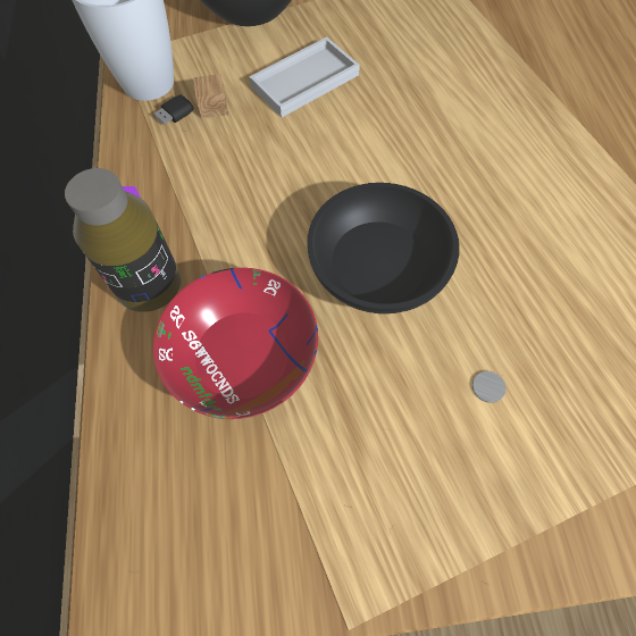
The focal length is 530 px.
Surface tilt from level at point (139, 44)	85 degrees
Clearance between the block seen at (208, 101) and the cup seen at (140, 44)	2.5 cm
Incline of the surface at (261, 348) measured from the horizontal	0 degrees
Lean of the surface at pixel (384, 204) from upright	36 degrees
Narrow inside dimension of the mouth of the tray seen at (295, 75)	4.1 cm
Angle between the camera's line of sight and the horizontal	64 degrees
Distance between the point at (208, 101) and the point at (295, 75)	8.7 cm
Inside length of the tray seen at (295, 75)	7.9 cm
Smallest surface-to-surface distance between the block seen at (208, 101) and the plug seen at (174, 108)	0.5 cm
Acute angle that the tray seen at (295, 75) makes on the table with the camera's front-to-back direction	54 degrees
